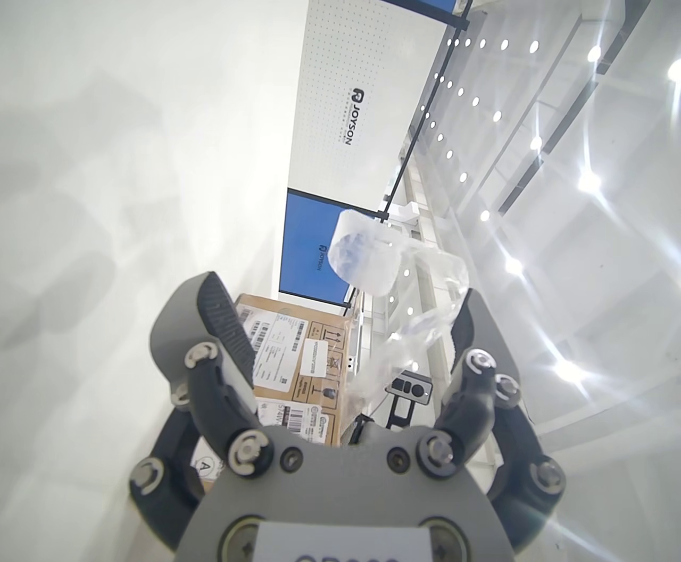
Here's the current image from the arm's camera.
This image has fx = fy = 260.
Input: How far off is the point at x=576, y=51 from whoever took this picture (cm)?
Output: 371.1 centimetres
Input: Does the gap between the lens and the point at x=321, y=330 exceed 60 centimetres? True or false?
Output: false
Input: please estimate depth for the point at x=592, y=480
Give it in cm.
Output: 322.9 centimetres
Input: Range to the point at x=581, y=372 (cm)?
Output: 368.0 centimetres
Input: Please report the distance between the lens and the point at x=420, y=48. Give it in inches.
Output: 63.6 inches
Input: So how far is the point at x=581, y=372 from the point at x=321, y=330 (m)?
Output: 5.092 metres
